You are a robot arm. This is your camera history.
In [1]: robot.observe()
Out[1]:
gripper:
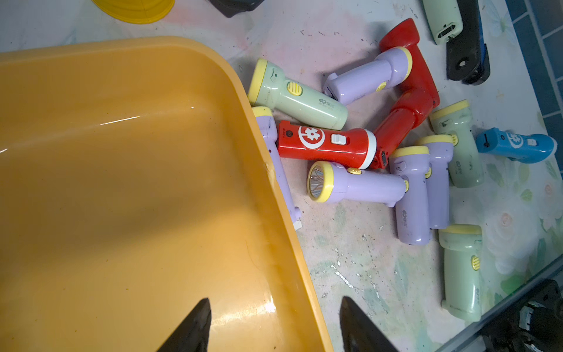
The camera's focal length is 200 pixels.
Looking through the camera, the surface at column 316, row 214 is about 25 cm away.
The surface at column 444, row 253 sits 29 cm from the camera.
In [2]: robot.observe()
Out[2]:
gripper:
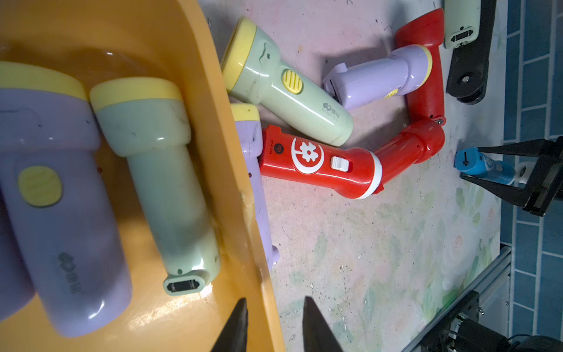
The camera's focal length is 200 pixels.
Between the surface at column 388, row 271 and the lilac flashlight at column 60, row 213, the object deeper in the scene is the surface at column 388, row 271.
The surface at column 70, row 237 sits 10 cm from the camera.
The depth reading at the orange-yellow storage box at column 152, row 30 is 11 cm.
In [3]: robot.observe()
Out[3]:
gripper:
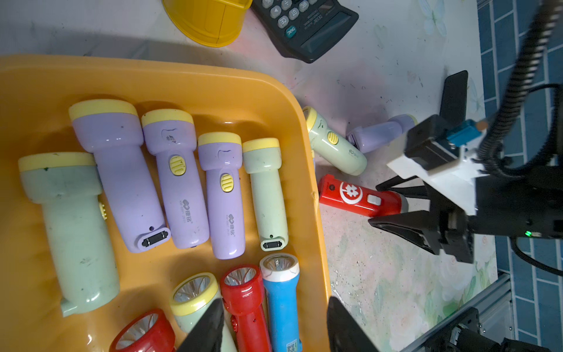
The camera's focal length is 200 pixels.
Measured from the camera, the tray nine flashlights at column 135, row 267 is 20 cm away.
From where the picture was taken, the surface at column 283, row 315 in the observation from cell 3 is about 23 cm away.
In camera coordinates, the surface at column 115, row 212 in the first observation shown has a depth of 19 cm.
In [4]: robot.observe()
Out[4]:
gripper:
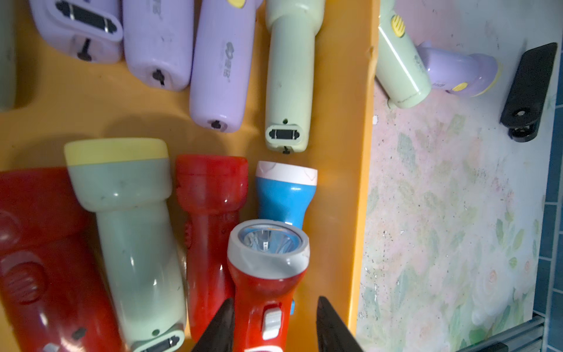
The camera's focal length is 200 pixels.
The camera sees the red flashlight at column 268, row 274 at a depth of 9 cm.
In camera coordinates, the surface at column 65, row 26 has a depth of 9 cm.
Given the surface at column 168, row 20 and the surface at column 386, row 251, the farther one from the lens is the surface at column 386, row 251.
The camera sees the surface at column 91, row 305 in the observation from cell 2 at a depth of 10 cm.
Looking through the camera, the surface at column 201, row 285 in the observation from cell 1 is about 21 cm away.
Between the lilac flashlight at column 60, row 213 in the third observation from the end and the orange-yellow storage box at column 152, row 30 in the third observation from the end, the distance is 10 cm.
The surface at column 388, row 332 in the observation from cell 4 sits 25 cm from the camera.
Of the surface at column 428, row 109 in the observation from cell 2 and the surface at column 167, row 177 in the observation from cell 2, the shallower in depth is the surface at column 167, row 177 in the observation from cell 2.
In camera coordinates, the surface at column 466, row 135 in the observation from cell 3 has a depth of 14 cm.
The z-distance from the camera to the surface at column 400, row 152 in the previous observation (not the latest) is 17 cm.
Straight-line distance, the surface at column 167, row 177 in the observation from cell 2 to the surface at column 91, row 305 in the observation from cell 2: 7 cm.
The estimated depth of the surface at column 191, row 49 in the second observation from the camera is 9 cm.
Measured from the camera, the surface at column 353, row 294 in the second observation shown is 25 cm away.
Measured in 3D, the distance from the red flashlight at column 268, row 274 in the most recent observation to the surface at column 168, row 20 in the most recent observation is 13 cm.
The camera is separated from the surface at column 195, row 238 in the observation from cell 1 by 21 cm.
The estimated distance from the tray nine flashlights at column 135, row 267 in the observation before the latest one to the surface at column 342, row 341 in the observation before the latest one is 21 cm.
